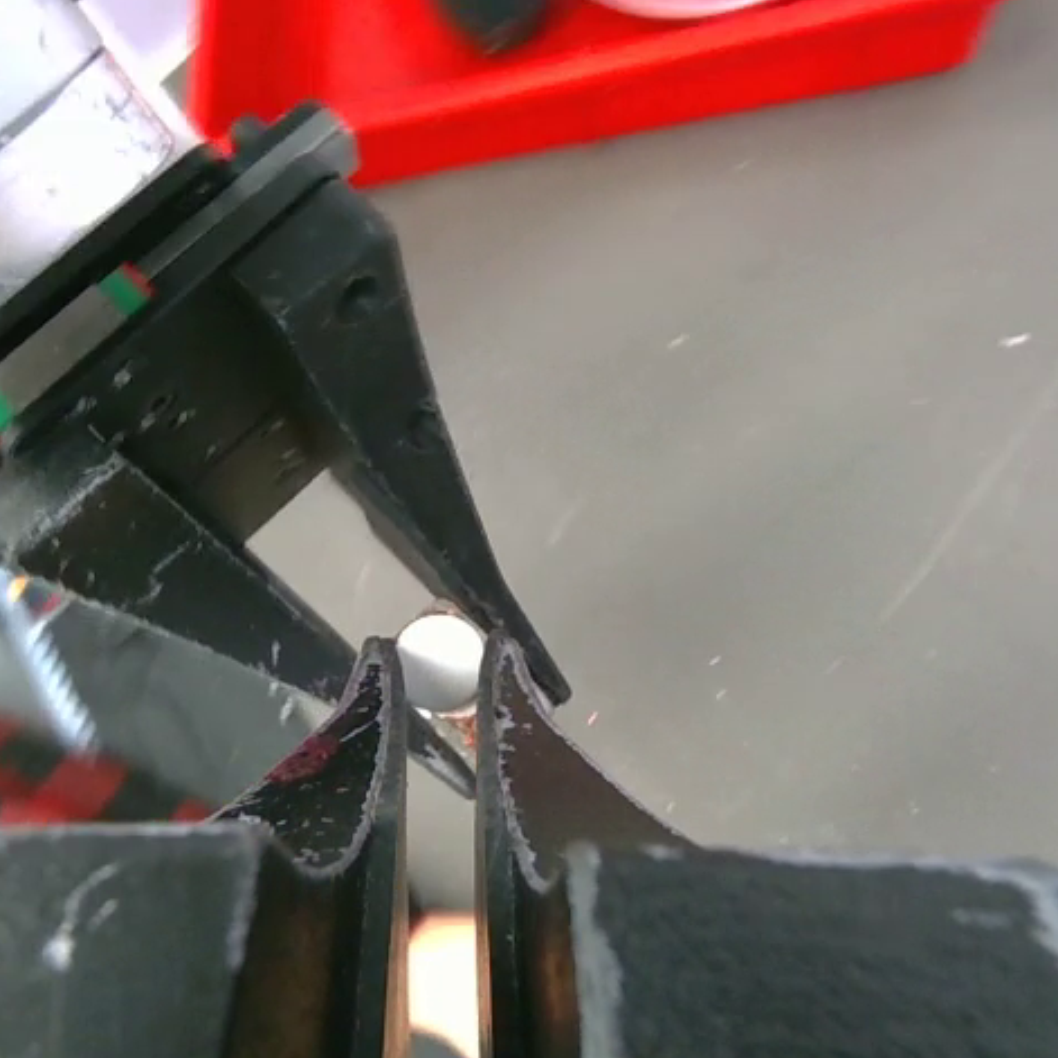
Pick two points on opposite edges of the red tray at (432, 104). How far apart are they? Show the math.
Physical span ≈ 39.4 cm
Opposite edges: (192, 87), (865, 87)
Apparent span = 865 − 192 = 673 px
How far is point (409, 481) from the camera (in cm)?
16.3
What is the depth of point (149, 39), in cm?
65.6
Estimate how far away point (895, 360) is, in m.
0.436
